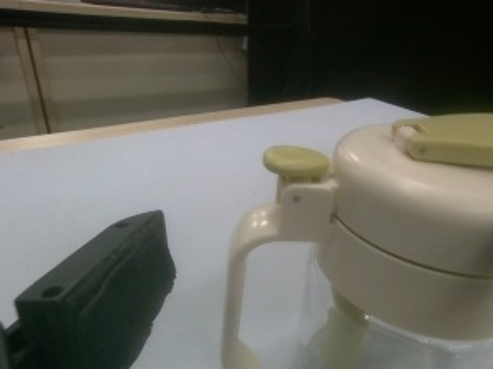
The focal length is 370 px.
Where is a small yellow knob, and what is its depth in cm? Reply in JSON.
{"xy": [299, 163], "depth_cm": 11.4}
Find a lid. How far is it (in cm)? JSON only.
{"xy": [436, 175], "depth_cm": 10.8}
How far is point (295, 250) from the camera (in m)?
0.268
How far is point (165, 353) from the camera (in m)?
0.181
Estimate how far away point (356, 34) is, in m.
1.144
